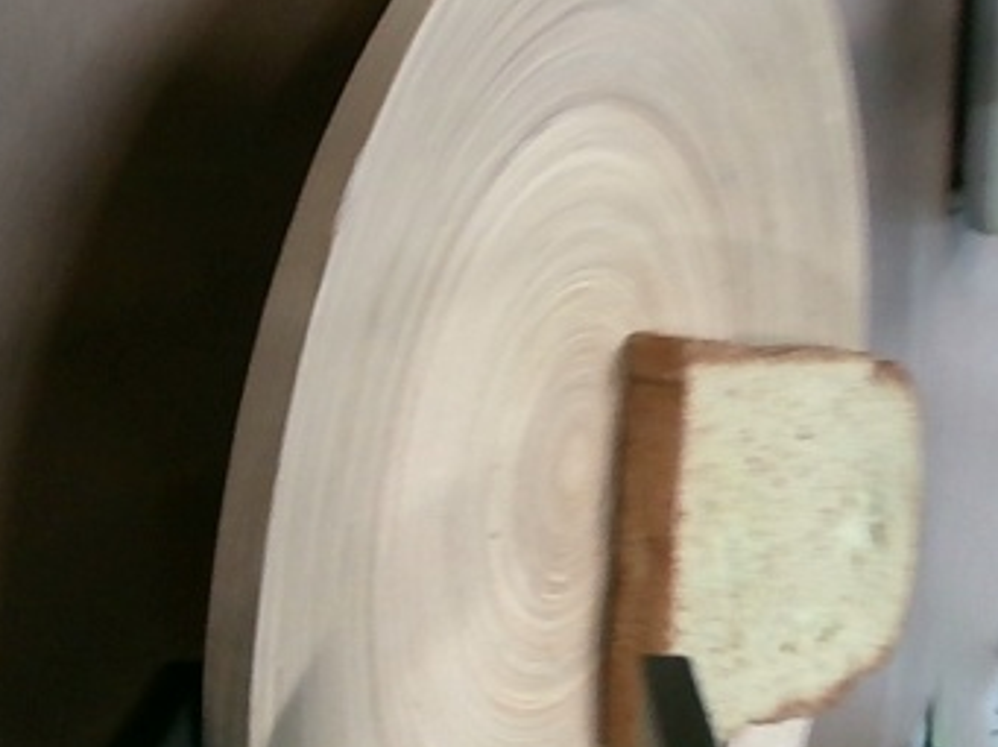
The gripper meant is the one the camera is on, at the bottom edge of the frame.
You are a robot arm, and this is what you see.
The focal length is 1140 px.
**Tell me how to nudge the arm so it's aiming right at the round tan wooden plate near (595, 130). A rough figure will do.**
Shift it 0.03 m right and 0.09 m up.

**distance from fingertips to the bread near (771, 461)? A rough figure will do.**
I'd put it at 0.17 m.

